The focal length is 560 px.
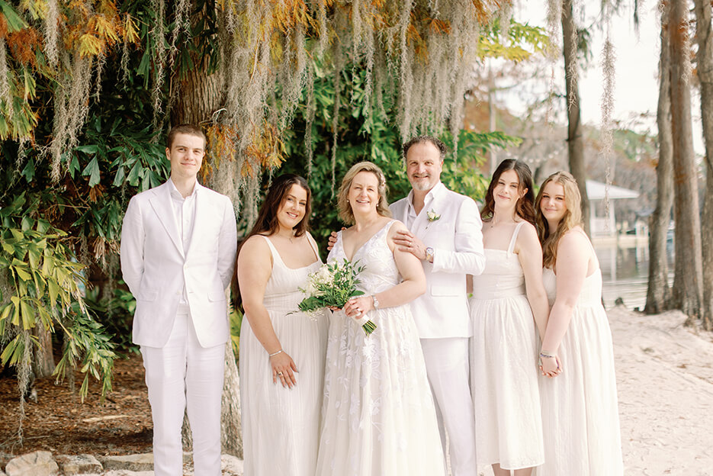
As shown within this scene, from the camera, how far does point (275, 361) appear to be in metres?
2.84

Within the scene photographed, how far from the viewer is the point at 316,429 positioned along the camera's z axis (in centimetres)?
290

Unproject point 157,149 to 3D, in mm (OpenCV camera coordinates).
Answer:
(-1307, -578, 3711)

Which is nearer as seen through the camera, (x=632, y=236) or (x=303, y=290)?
(x=303, y=290)

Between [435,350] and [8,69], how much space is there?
2653 mm

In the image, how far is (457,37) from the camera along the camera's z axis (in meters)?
4.02

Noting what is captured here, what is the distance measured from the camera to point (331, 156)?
6.00m

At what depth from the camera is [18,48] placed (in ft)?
9.43

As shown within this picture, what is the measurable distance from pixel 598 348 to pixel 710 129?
625cm

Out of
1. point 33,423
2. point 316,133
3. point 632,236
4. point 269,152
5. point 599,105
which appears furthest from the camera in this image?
point 632,236

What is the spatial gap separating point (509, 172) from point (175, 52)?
2.16 meters

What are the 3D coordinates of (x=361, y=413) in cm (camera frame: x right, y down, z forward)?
(3, 83, 267)

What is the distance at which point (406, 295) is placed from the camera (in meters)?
2.78

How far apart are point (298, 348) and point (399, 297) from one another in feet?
1.96

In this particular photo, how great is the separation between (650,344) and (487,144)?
355 centimetres

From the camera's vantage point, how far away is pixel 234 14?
10.5 feet

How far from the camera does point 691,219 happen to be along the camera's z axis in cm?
799

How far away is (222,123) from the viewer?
12.1 ft

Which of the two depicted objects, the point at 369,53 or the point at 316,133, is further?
the point at 316,133

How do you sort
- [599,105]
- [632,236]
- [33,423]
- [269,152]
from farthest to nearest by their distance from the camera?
[632,236]
[33,423]
[269,152]
[599,105]

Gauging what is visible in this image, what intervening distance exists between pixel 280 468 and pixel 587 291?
6.13 ft

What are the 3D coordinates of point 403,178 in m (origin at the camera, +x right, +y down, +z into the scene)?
(0.49, -0.62, 5.97)

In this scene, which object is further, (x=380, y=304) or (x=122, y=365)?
(x=122, y=365)
